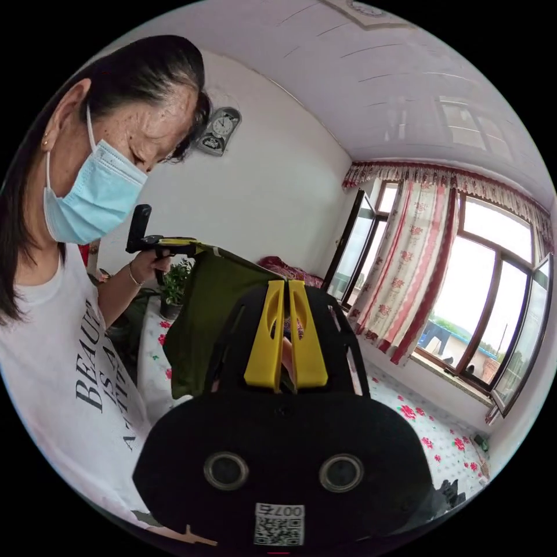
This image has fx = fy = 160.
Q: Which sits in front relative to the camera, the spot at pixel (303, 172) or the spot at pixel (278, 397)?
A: the spot at pixel (278, 397)
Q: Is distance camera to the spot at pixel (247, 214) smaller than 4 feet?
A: no
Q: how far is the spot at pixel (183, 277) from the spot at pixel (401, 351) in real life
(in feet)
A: 6.8 feet
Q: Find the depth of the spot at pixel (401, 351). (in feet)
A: 4.2 feet
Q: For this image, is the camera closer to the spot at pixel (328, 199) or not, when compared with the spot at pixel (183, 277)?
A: no
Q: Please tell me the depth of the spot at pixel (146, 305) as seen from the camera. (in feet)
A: 3.7 feet
